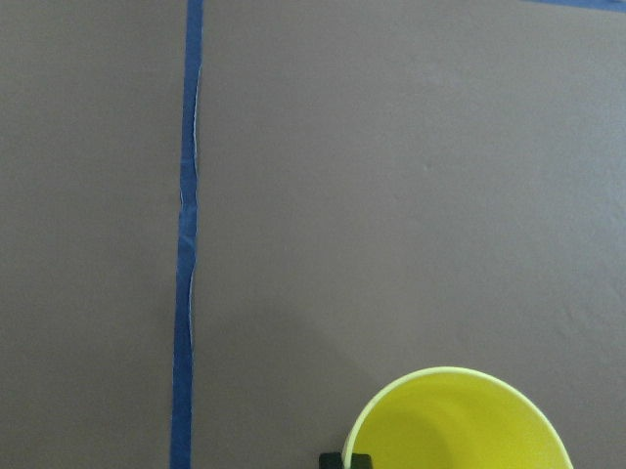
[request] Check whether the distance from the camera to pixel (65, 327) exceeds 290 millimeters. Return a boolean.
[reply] False
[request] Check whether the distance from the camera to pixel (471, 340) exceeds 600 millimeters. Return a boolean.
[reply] False
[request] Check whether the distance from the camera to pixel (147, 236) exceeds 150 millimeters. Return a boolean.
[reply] True
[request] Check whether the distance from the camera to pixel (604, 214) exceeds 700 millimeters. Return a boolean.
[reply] False
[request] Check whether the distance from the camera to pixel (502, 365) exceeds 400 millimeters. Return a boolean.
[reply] False
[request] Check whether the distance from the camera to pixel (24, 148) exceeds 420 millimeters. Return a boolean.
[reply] False
